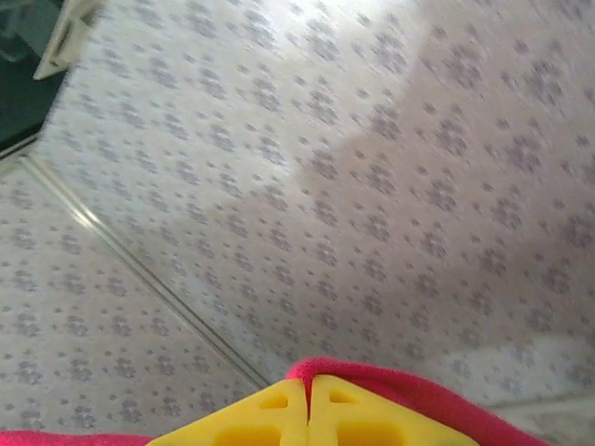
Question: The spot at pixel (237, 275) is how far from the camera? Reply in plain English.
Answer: The depth is 880 millimeters.

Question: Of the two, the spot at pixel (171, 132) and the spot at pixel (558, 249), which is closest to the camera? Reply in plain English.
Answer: The spot at pixel (558, 249), by the look of it.

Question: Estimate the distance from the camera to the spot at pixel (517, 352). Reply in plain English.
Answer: It's about 700 millimeters away.

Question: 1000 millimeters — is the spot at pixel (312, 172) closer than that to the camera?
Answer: yes

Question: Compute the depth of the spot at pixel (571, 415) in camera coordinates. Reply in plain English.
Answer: Roughly 671 millimeters.

